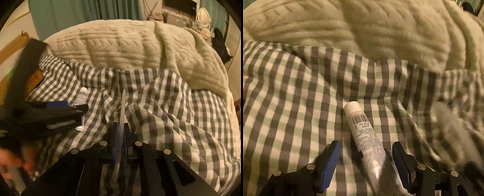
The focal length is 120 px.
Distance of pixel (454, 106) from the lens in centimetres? The camera is 13.1 cm from pixel (454, 106).
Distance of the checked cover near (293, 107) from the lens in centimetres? The camera is 11.3 cm from the checked cover near (293, 107).
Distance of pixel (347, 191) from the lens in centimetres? The camera is 8.1 cm from pixel (347, 191).
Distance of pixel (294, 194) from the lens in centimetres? The camera is 5.2 cm from pixel (294, 194).
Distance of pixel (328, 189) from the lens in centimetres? The camera is 7.6 cm from pixel (328, 189).
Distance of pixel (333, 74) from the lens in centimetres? The camera is 13.7 cm from pixel (333, 74).
